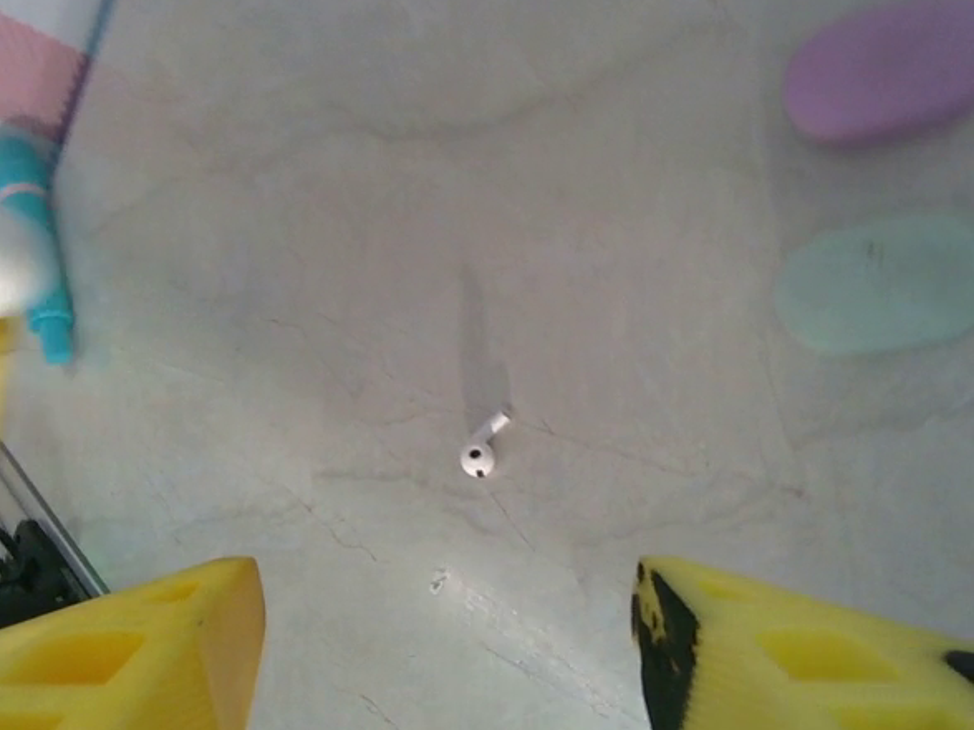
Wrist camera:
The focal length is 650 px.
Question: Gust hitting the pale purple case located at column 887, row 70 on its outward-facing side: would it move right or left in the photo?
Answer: Left

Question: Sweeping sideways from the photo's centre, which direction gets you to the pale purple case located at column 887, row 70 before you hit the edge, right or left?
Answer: Right

